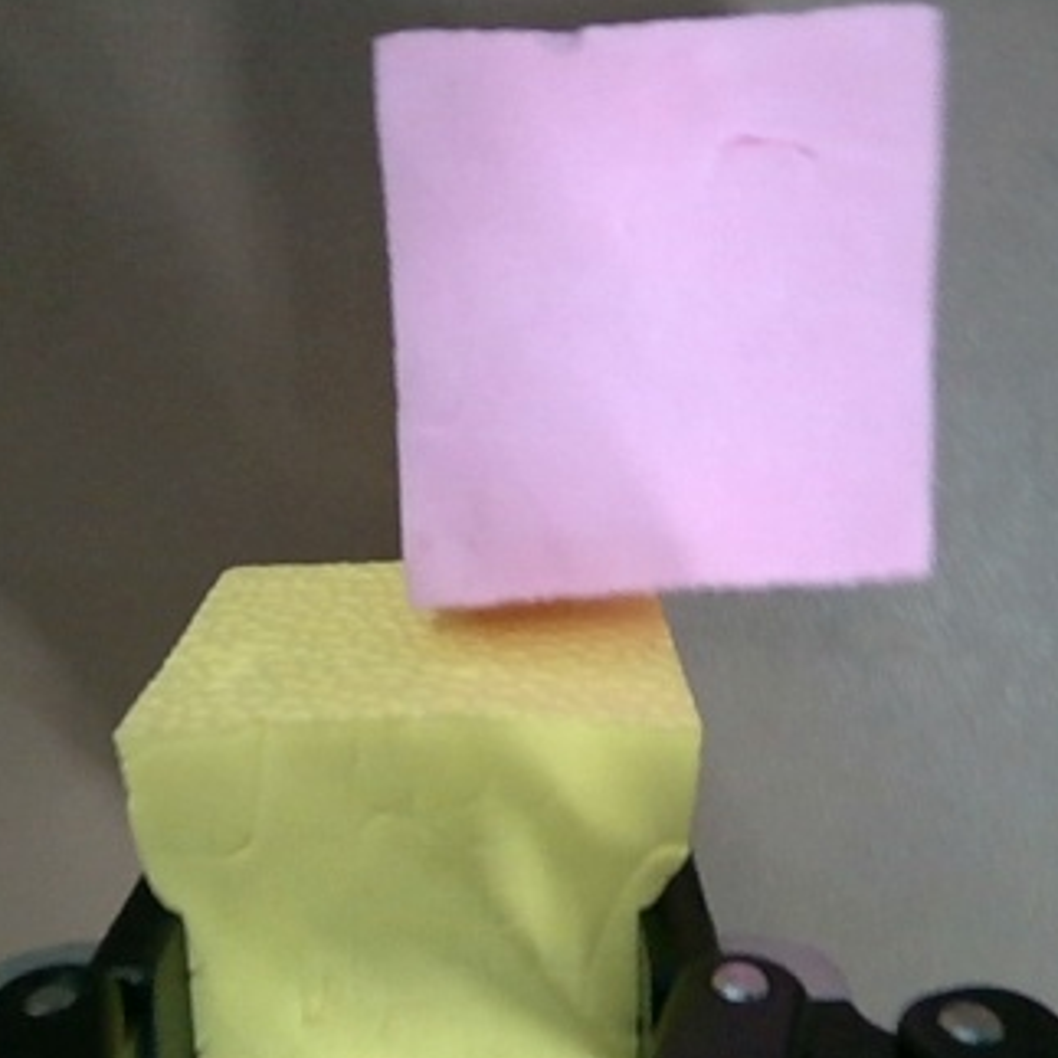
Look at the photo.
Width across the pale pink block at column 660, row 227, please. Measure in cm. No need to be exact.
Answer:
6cm
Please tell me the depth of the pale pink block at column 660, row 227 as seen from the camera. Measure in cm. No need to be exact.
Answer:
13cm
